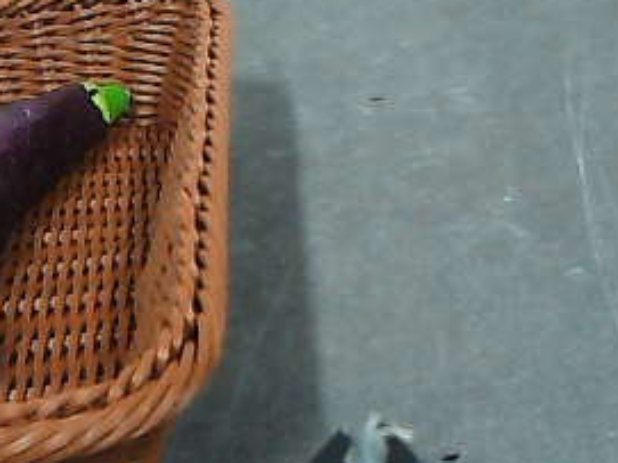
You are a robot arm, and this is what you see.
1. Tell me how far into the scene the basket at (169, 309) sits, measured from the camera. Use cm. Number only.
25.4
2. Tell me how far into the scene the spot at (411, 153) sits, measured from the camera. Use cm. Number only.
44.2
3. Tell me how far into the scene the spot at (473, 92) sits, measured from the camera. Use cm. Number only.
48.8
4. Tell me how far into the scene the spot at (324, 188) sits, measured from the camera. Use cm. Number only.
42.4
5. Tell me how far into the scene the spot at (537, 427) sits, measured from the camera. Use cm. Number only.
29.6
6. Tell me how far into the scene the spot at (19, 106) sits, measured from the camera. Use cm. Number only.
39.7
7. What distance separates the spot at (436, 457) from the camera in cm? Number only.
29.0
